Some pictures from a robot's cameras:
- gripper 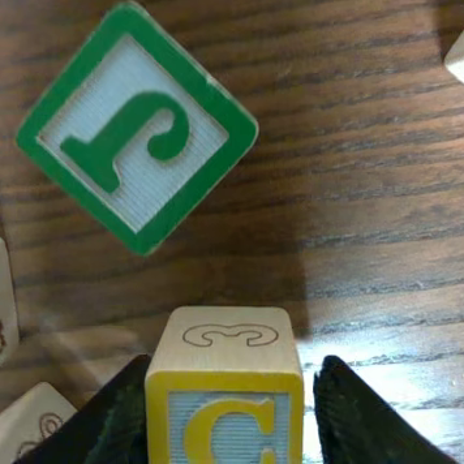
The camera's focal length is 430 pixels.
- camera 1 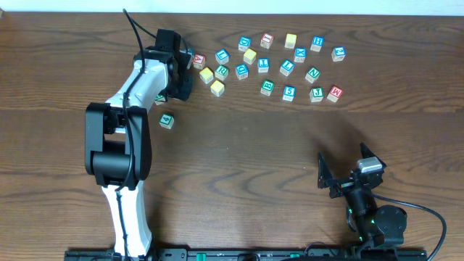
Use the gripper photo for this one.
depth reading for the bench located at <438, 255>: 4.0 in.
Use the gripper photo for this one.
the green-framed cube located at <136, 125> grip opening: 1.2 in.
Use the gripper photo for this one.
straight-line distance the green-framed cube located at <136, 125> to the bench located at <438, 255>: 3.0 in.
